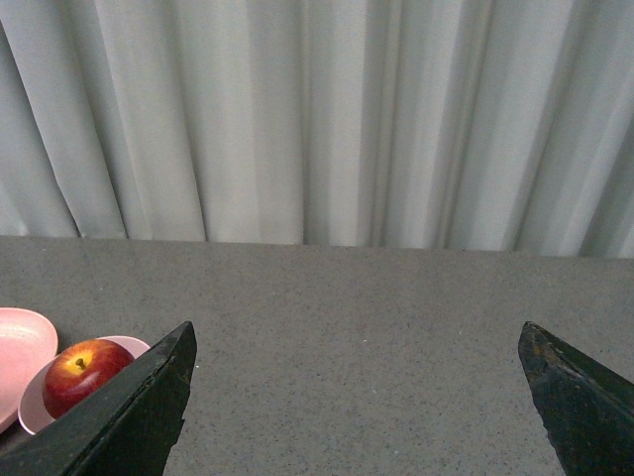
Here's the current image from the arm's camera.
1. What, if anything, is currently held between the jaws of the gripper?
Nothing is held between the jaws of the gripper.
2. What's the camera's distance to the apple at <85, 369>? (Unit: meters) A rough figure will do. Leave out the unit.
0.34
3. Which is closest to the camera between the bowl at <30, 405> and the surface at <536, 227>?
bowl at <30, 405>
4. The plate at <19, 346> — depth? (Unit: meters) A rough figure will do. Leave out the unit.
0.48
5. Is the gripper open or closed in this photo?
The gripper is open.
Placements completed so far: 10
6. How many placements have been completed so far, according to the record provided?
10 placements
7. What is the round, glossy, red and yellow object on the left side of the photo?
An apple
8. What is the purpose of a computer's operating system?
An operating system manages a computer's hardware and allows other programs to run on it.
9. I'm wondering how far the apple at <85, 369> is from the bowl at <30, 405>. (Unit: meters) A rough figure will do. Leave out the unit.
0.08
